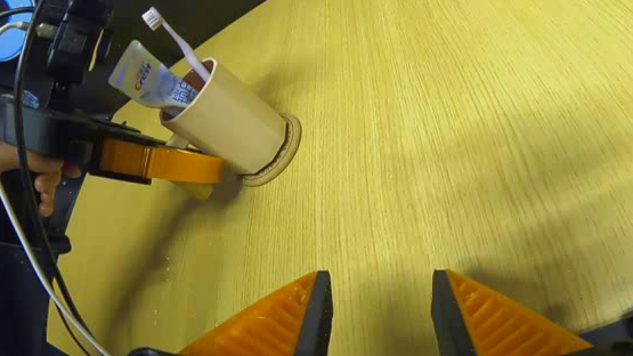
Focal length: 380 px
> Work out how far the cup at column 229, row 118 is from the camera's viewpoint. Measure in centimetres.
Its depth is about 30.1 cm.
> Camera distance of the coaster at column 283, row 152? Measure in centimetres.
The depth is 33.7 cm.
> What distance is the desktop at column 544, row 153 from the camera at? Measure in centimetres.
That's 18.1 cm.
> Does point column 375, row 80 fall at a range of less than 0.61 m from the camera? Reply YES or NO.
YES
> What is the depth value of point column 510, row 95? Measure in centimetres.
Somewhere near 21.4 cm.
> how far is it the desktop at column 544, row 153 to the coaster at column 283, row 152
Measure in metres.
About 0.225 m.
